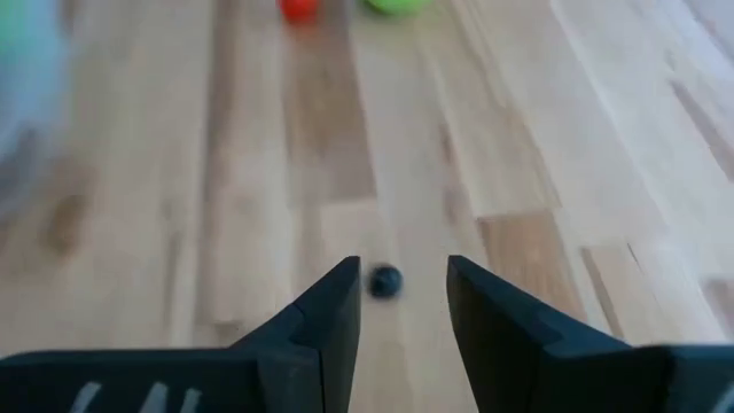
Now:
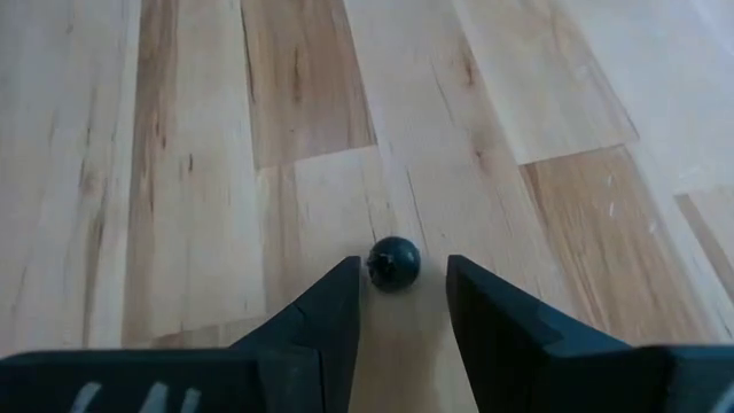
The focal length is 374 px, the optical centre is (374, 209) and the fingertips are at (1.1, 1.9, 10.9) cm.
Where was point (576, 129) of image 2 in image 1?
[517, 195]
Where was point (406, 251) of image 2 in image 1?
[394, 276]
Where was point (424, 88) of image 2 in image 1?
[413, 156]
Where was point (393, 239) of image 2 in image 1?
[386, 268]
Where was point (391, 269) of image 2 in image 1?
[383, 285]
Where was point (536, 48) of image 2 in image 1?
[494, 133]
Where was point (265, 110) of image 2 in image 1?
[297, 164]
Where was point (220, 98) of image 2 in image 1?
[264, 151]
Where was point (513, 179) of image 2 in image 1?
[470, 228]
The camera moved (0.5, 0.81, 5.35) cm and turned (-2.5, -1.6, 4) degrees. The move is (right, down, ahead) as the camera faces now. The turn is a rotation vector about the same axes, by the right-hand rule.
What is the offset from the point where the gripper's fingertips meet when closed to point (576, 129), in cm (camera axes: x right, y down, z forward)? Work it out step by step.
Match in image 1: (517, 195)
Lens distortion: small
With the camera's turn undone = (517, 195) rotated by (2.5, 1.6, -4) degrees = (528, 168)
Parallax in x = 528 − 576 = -48 px
Pixels from centre = 528 − 374 = 154 px
Depth = (focal length × move right − pixels from centre × move ahead) / parallax = (374 × 0.5 − 154 × 5.35) / (-48) = (187 − 823.9) / (-48) = -636.9 / (-48) = 13.3 cm
Right of the camera = (x − centre x) × depth / focal length = (576 − 374) × 13.3 / 374 = 7.2 cm
Down from the camera = (y − centre y) × depth / focal length = (129 − 209) × 13.3 / 374 = -2.8 cm
From the fingertips = (right, down, depth) − fingertips = (7.2, -2.8, 13.3) − (1.1, 1.9, 10.9) = (6.1, -4.7, 2.4) cm
If I closed now, would that point be between the fingertips? no
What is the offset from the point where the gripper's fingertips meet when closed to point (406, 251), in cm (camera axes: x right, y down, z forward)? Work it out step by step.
Match in image 1: (394, 276)
Lens distortion: small
With the camera's turn undone = (394, 276) rotated by (2.5, 1.6, -4) degrees = (408, 257)
Parallax in y = 257 − 251 = 6 px, too small to triangulate
Depth ≈ 10.7 cm
Right of the camera = (x − centre x) × depth / focal length = (406 − 374) × 10.7 / 374 = 0.9 cm
Down from the camera = (y − centre y) × depth / focal length = (251 − 209) × 10.7 / 374 = 1.2 cm
From the fingertips = (right, down, depth) − fingertips = (0.9, 1.2, 10.7) − (1.1, 1.9, 10.9) = (-0.2, -0.7, -0.2) cm
If I closed now, would that point be between the fingertips? yes
